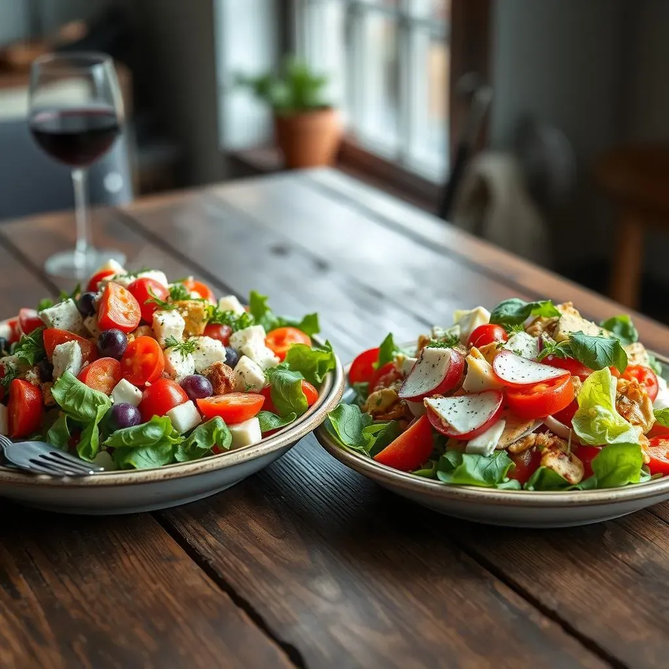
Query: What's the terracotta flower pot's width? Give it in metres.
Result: 0.104 metres
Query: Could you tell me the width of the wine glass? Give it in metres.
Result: 0.074 metres
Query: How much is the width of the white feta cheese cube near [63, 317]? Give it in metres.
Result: 0.020 metres
